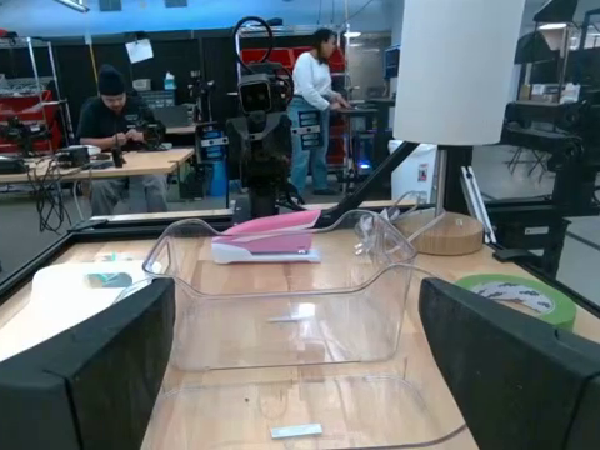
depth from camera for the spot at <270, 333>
About 0.448 m
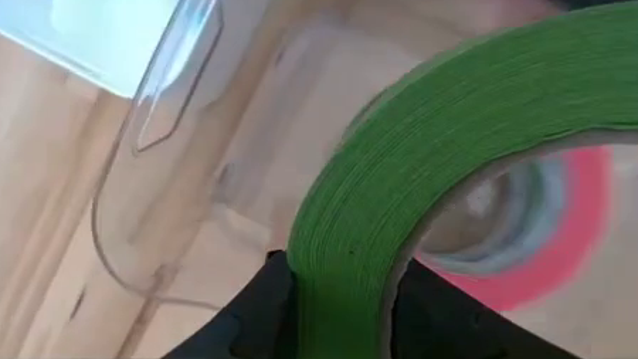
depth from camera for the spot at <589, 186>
About 0.215 m
